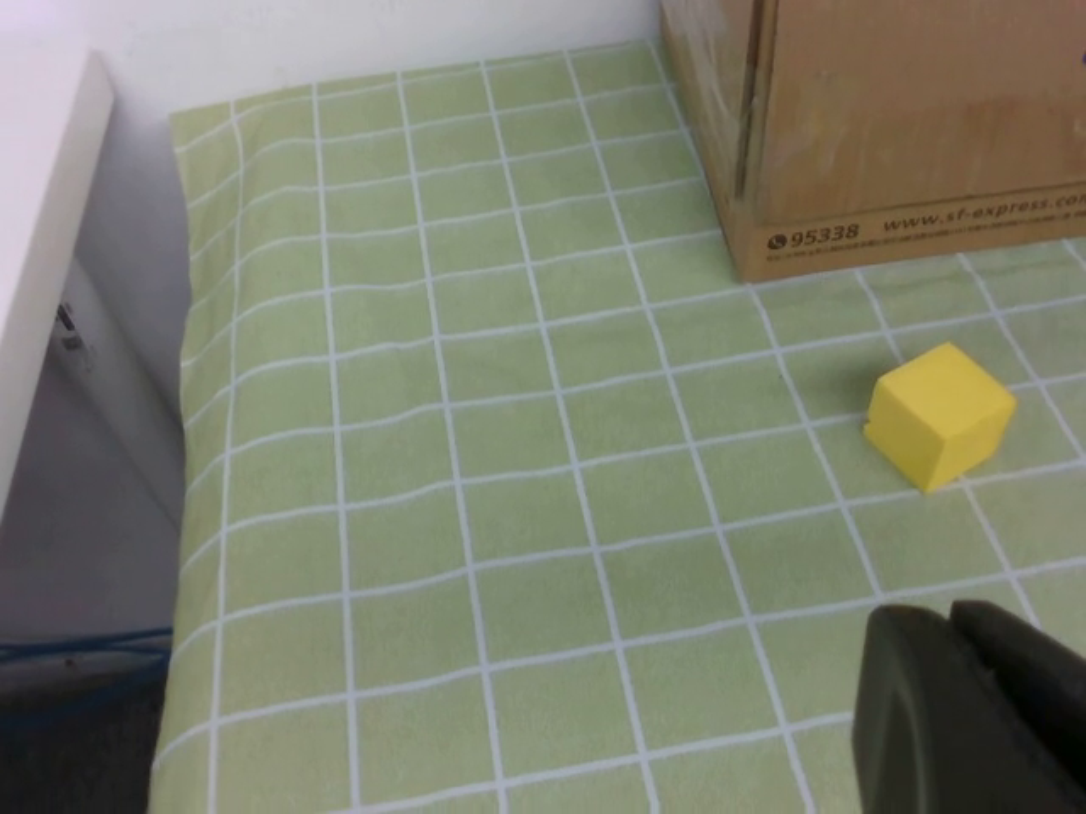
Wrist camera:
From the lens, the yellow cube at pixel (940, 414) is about 0.38 m away.
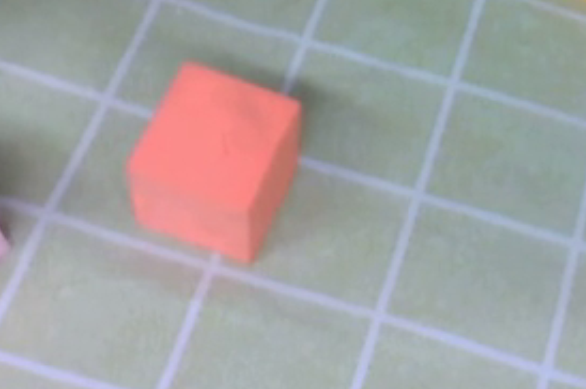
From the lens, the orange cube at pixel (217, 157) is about 0.34 m away.
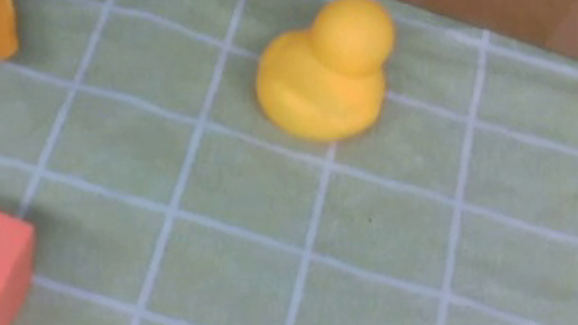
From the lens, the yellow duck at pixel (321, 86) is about 0.41 m away.
